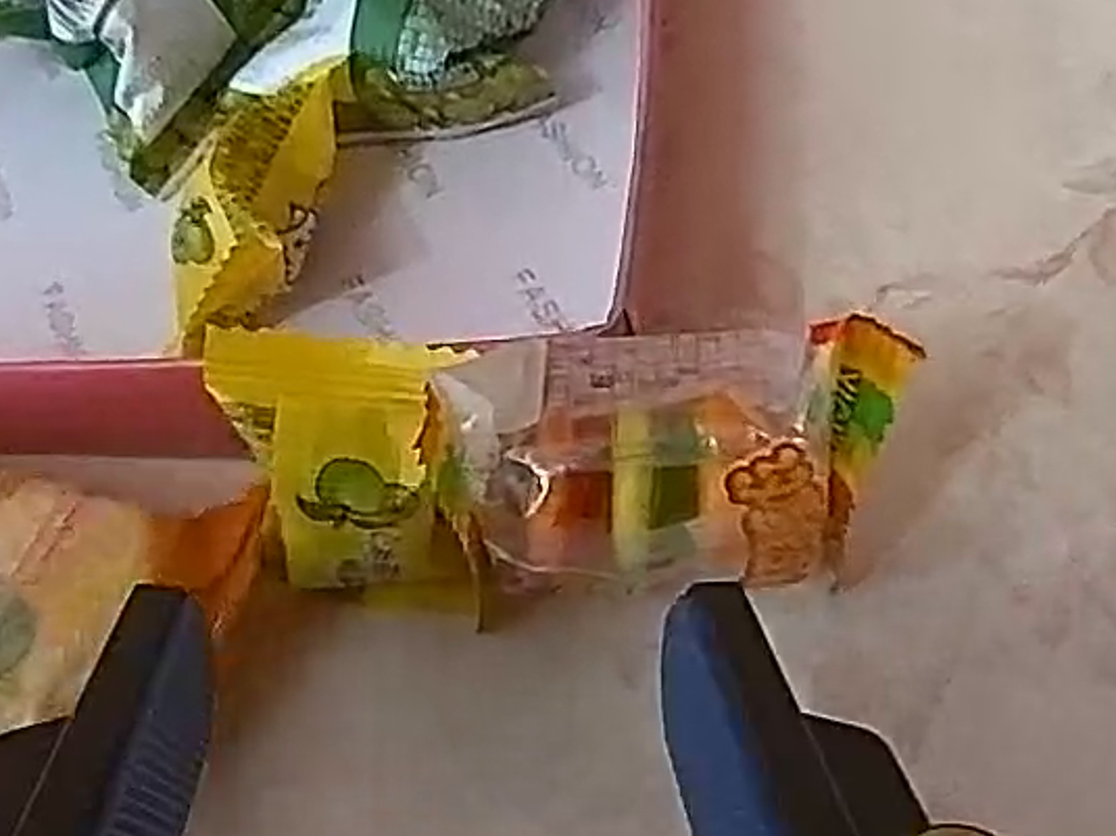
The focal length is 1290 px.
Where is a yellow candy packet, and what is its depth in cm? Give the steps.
Pixel: (238, 236)
Edge pixels: (171, 208), (313, 211)
Span in the image = sqrt((313 - 171)^2 + (211 - 208)^2) = 142 px
Actual span: about 2.1 cm
Distance = focal length * actual span / span in the image = 1290 * 2.1 / 142 = 19.1 cm
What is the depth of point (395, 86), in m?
0.197
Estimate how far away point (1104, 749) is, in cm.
13.3
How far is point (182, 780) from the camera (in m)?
0.104
